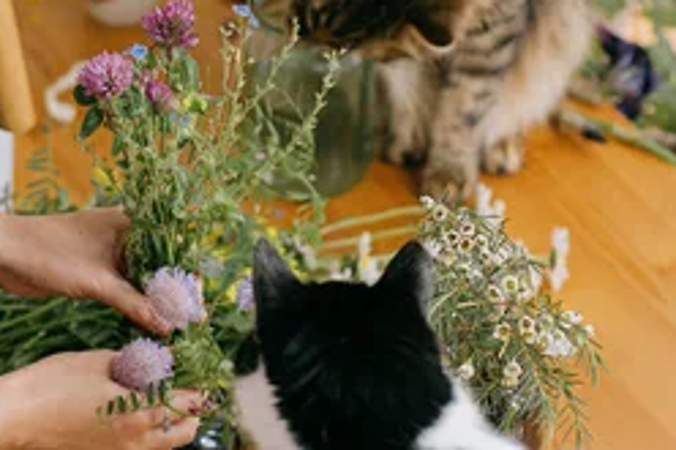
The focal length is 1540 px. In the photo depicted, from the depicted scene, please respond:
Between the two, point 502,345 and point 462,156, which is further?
point 462,156

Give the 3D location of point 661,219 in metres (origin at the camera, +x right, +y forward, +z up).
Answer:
(0.30, 1.47, 0.00)

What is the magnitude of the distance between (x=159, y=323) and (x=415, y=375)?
0.62 feet

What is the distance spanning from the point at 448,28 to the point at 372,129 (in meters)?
0.13

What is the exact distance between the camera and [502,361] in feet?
3.34

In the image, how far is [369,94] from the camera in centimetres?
148

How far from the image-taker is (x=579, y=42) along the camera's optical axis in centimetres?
159

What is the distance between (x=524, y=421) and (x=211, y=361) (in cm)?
23

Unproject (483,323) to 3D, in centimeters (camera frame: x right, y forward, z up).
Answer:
(9, 102, -6)

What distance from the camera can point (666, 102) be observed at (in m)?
1.62

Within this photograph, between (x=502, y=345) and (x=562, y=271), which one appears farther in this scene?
(x=562, y=271)

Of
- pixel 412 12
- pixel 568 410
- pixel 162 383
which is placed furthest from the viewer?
pixel 412 12

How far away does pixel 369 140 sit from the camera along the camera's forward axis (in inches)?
59.1

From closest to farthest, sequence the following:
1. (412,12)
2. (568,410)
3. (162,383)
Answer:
1. (162,383)
2. (568,410)
3. (412,12)

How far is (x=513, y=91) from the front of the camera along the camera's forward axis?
5.00 ft

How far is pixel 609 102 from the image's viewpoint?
1.63 meters

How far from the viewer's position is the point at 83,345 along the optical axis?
116 cm

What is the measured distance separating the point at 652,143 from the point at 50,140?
23.3 inches

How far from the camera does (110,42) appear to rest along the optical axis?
166 cm

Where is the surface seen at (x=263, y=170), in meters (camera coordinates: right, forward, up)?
(-0.05, 0.99, 0.03)

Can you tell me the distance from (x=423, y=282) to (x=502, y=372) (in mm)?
146

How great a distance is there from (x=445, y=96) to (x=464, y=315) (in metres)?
0.51
